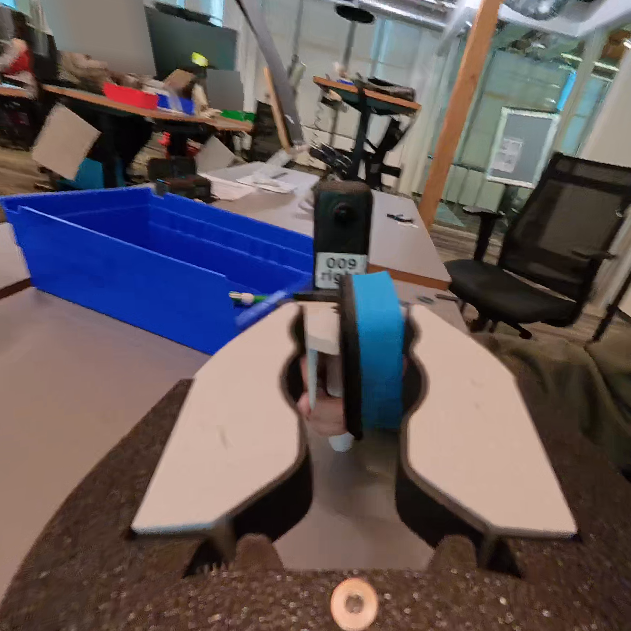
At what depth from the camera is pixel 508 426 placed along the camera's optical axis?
0.243 ft

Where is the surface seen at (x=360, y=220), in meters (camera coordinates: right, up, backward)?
(0.036, 0.070, -0.293)

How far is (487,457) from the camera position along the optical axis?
68 mm

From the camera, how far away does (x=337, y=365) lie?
25.7 cm

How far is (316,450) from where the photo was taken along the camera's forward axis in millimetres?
326

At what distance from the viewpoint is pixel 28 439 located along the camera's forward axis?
30.1cm

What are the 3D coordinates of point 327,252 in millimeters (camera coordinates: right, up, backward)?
(12, 48, -304)

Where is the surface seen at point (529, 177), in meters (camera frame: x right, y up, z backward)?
(1.021, 0.650, -1.765)

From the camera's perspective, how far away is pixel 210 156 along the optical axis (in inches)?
168.20

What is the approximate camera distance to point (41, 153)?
307.1 cm

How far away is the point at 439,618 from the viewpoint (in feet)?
0.14

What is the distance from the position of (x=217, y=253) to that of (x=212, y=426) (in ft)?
1.82

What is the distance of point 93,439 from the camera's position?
308 mm

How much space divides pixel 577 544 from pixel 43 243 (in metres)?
0.53
